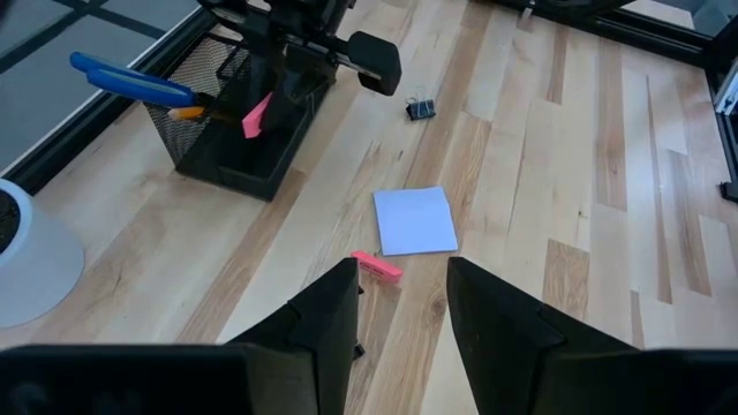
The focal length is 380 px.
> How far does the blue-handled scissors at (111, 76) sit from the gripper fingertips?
~25.4 cm
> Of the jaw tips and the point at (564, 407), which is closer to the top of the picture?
the jaw tips
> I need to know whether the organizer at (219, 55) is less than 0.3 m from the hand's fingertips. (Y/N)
N
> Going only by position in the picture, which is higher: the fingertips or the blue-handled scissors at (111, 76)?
the blue-handled scissors at (111, 76)
